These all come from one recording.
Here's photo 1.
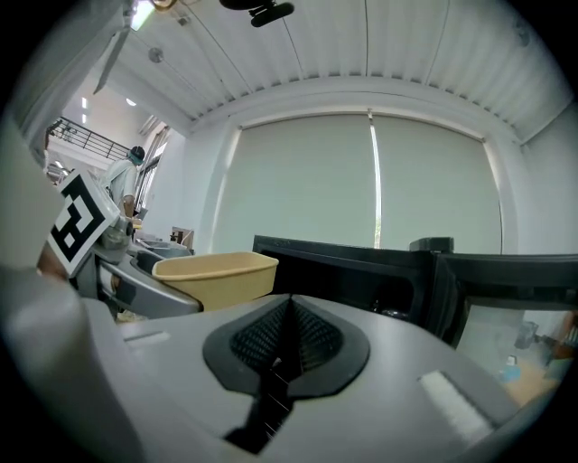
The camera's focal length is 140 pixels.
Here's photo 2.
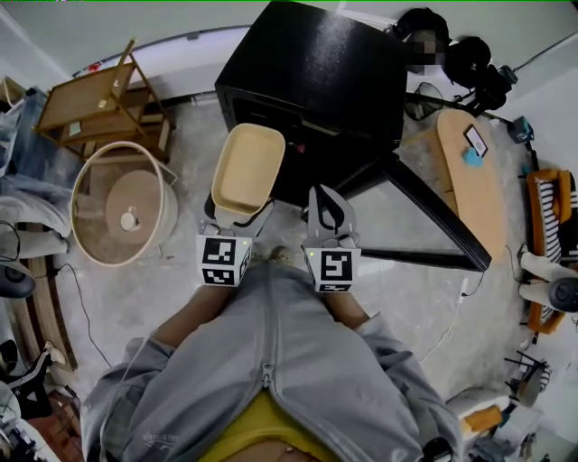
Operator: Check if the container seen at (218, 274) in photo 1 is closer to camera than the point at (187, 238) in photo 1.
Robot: yes
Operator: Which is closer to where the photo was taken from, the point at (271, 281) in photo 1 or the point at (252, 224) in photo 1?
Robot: the point at (271, 281) in photo 1
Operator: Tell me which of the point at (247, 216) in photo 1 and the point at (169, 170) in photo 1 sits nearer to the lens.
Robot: the point at (247, 216) in photo 1
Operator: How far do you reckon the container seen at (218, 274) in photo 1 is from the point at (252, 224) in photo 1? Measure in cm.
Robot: 132 centimetres
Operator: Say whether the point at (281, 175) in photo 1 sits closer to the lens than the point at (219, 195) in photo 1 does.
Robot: yes
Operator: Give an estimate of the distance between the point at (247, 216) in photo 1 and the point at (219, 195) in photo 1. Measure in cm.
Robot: 55 centimetres
